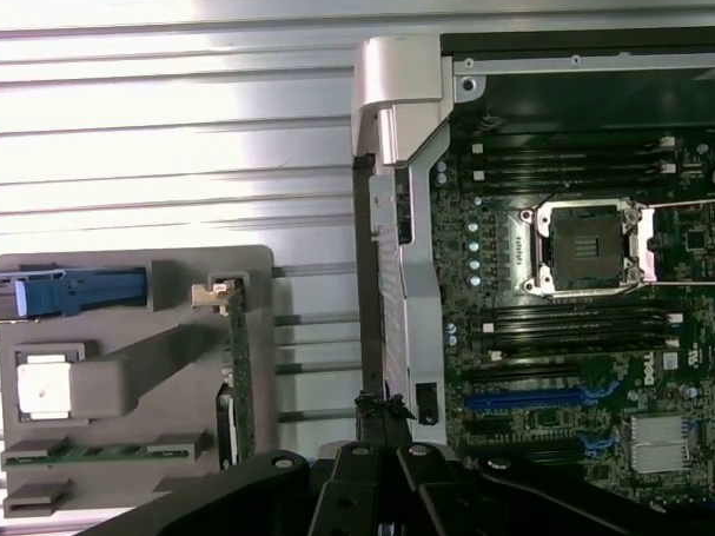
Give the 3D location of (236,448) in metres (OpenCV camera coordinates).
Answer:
(-0.078, 0.116, 0.297)

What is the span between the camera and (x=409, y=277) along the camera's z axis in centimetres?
21.8

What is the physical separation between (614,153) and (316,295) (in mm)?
259

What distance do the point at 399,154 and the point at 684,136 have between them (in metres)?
0.288

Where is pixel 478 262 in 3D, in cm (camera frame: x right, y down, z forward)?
(9.4, -0.4, 35.8)

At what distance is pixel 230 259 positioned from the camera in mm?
371

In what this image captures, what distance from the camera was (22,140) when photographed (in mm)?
371

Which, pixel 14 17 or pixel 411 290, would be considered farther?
pixel 14 17

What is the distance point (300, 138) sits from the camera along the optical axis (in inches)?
14.73

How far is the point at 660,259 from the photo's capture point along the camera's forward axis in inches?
14.32

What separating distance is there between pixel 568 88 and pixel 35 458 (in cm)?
43.6

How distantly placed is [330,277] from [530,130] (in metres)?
0.192

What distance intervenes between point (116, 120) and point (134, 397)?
240 mm

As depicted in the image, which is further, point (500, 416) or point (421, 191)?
point (500, 416)

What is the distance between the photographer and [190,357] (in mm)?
360

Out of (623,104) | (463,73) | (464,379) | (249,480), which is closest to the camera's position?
(249,480)

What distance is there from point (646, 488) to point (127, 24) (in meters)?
0.560

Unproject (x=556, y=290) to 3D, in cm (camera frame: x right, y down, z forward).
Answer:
(15.6, 1.8, 36.1)

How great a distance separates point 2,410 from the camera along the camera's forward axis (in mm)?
364

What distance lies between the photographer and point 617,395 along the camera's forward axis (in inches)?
14.40

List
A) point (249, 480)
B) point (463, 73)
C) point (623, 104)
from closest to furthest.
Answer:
point (249, 480) < point (463, 73) < point (623, 104)

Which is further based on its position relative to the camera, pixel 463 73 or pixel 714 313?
pixel 714 313

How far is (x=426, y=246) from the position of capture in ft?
0.737
